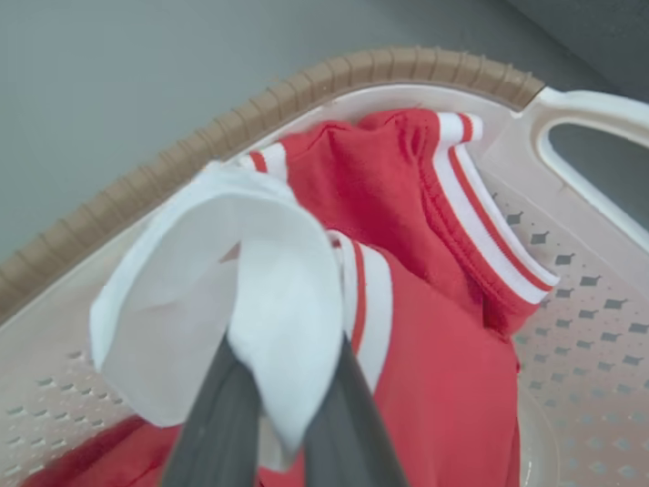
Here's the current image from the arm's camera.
<question>Need the closer of the point at [613, 263] and the point at [12, 65] to the camera.</question>
<answer>point at [613, 263]</answer>
<question>Tell me the distance from the viewpoint to the point at [218, 86]. Give it in metres.</question>
<answer>0.305</answer>
<question>Roughly how much farther back than the point at [533, 185] is the point at [590, 449]? Give it in metres.</question>
<answer>0.034</answer>
<question>Checking: how far is the point at [471, 108] from my camera right now? Give it in metres.</question>
<answer>0.163</answer>
<question>What distance is the point at [592, 258] from the camera at? Give it in metres.</question>
<answer>0.173</answer>
